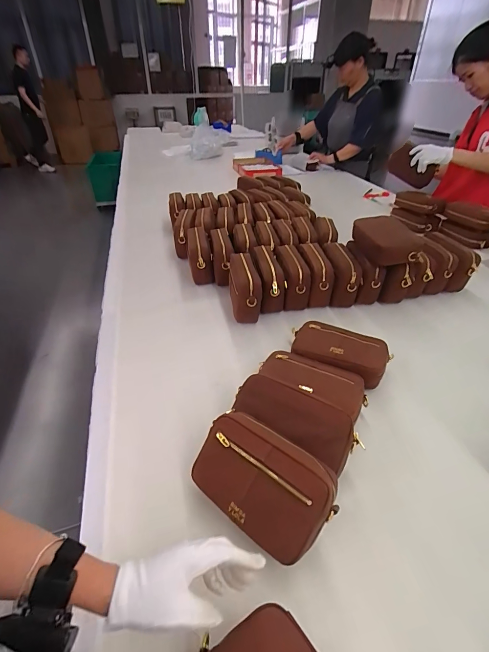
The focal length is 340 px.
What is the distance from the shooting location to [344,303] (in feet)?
2.981

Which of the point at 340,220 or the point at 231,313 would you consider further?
the point at 340,220

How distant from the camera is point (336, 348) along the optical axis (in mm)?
684

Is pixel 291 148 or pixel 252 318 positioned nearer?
pixel 252 318

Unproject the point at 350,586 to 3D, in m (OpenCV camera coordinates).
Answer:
(0.139, 0.341, 0.440)

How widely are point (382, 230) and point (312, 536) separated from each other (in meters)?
0.723

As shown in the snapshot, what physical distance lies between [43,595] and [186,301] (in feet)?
2.253

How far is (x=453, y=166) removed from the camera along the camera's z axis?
1.381 meters

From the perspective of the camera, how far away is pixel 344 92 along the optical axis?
2068mm

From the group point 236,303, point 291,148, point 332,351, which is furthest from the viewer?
point 291,148

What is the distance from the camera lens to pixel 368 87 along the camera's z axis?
187.9cm

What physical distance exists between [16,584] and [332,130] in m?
2.693

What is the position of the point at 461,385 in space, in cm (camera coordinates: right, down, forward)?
(45.6, 12.6, 70.5)

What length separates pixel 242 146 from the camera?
261.6cm

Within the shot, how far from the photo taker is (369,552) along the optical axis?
46.7 centimetres

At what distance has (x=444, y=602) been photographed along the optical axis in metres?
0.430

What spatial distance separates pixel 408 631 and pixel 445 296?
2.599 feet

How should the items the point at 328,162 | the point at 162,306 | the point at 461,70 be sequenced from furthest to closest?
the point at 328,162
the point at 461,70
the point at 162,306

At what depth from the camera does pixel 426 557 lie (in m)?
0.469

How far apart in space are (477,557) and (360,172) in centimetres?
213.3

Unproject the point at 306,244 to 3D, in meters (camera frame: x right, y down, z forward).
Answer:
(0.177, -0.233, 0.953)

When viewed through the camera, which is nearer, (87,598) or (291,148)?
(87,598)

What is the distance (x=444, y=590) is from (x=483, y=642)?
0.055 m
